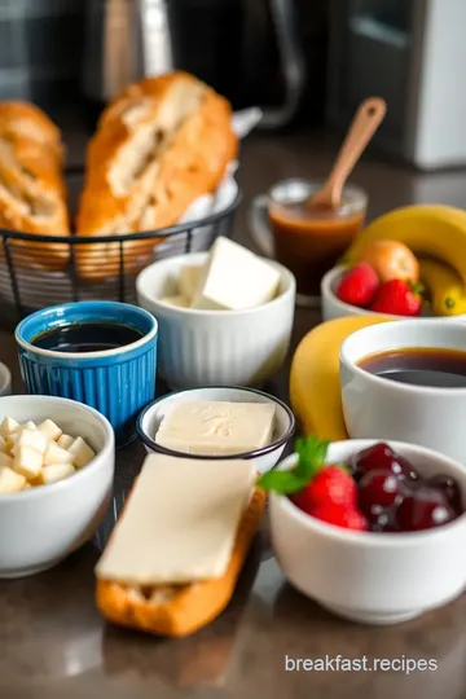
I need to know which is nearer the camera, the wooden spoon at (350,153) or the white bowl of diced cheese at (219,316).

That's the white bowl of diced cheese.

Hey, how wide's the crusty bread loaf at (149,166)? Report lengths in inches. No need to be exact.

About 4 in across.

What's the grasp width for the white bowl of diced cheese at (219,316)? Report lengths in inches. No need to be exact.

Looks like 4 in.

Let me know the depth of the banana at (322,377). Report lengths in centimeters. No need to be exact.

The banana at (322,377) sits about 92 cm away.

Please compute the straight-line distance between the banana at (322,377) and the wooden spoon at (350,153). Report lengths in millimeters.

roughly 264 mm

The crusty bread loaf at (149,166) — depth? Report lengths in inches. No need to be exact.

Maybe 43 in.

